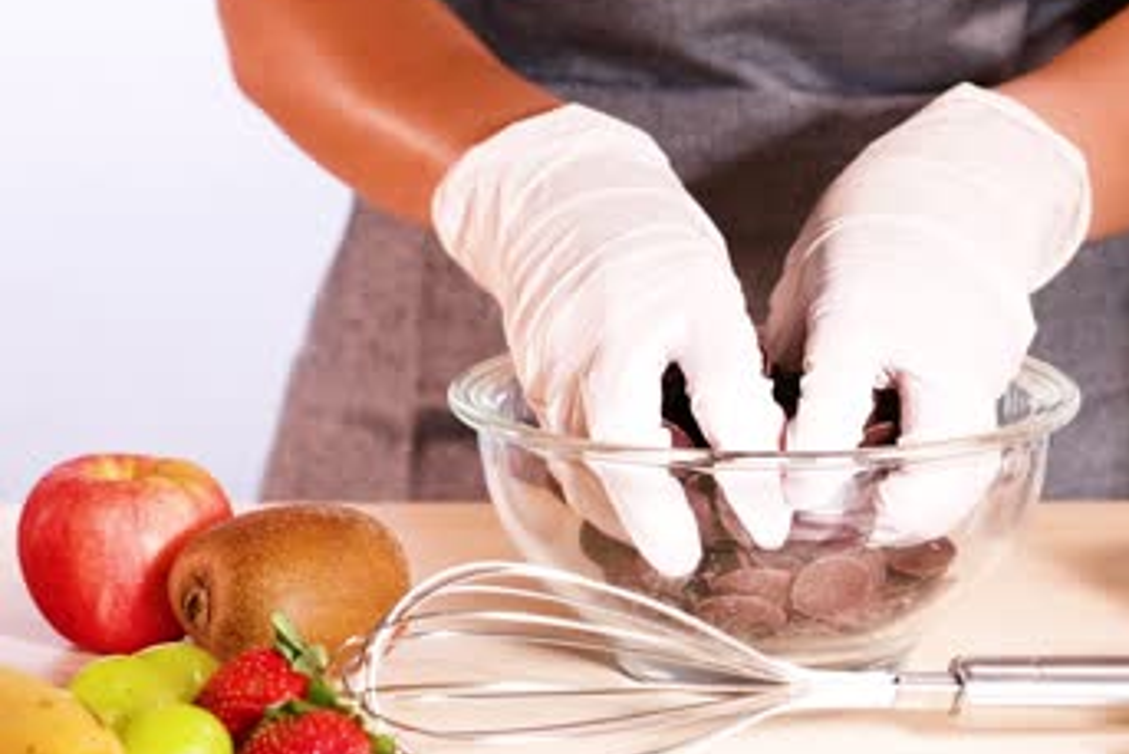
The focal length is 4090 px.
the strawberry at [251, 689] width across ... 1.0 inches
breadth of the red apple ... 2.4 inches
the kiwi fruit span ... 2.7 inches
